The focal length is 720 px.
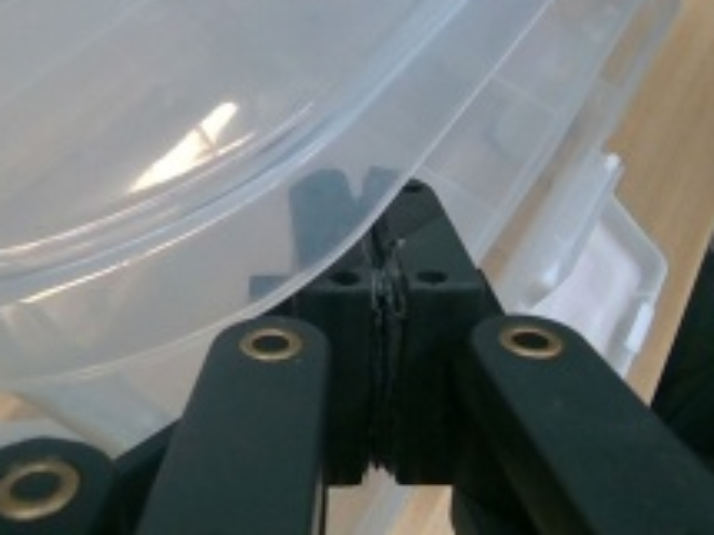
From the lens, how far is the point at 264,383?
7.0cm

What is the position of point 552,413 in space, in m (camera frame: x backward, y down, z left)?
(-0.067, 0.013, -0.018)

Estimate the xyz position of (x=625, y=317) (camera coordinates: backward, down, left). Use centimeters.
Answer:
(-24.6, 1.6, -8.8)

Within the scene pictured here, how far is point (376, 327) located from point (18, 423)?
186 mm

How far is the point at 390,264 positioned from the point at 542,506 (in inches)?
1.58

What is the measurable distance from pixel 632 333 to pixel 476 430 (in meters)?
0.18

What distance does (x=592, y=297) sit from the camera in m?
0.24

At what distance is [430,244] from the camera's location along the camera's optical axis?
96 millimetres

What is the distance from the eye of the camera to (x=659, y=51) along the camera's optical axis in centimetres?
44.4

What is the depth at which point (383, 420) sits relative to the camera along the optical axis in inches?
3.58

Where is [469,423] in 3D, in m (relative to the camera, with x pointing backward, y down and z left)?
(-0.081, 0.017, -0.012)

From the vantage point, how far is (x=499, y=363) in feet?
0.24

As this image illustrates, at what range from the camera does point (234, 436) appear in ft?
0.21

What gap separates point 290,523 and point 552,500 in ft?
0.07

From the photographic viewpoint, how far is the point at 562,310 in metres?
0.23

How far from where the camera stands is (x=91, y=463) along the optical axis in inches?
2.35
